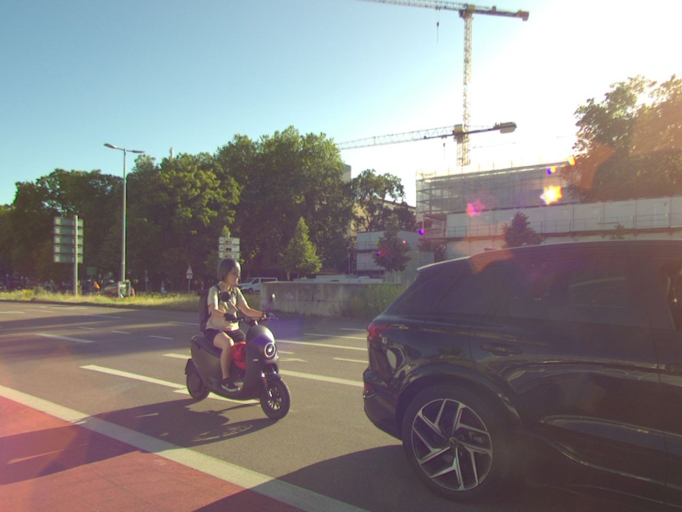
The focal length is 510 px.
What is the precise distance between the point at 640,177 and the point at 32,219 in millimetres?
81059

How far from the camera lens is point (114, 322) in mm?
17434

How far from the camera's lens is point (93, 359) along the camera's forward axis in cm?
937

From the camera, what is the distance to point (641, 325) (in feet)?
9.42

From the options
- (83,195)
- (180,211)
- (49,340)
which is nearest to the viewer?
(49,340)

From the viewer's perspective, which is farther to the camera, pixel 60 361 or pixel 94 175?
pixel 94 175

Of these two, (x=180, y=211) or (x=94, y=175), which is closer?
(x=180, y=211)

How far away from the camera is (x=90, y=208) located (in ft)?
240

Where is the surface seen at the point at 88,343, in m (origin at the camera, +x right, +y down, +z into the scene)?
(-5.86, 1.97, 11.66)

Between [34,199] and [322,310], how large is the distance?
7787cm

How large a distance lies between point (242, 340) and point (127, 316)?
1614 centimetres

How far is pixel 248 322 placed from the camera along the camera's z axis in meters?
5.53

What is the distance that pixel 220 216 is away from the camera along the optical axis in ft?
214

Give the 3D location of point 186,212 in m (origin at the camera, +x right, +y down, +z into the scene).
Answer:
(-17.78, -4.87, 58.68)

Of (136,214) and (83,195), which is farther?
(83,195)

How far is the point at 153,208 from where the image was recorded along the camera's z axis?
60.6 metres

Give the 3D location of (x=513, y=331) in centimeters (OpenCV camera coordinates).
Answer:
(107, 46, 323)

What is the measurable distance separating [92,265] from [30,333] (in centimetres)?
5491

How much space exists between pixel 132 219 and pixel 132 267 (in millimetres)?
11126

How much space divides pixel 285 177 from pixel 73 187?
103ft

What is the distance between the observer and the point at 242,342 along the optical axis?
5.81 metres

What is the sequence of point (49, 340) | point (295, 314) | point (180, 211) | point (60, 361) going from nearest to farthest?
point (60, 361)
point (49, 340)
point (295, 314)
point (180, 211)

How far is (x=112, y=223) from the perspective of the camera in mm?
73554
